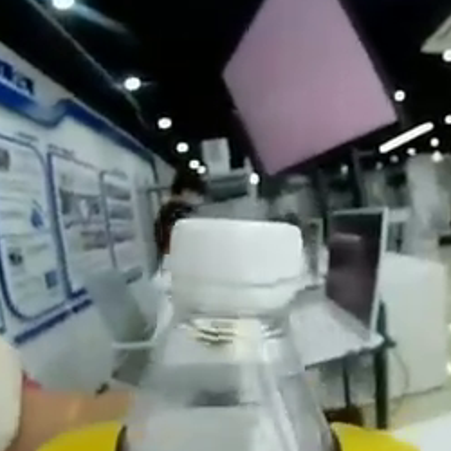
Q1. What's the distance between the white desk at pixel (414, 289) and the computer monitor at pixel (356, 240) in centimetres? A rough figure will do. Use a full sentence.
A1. distance from the white desk at pixel (414, 289) to the computer monitor at pixel (356, 240) is roughly 136 cm

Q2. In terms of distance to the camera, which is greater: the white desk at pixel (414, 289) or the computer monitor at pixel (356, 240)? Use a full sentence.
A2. Between the white desk at pixel (414, 289) and the computer monitor at pixel (356, 240), the greater distance from the camera belongs to the white desk.

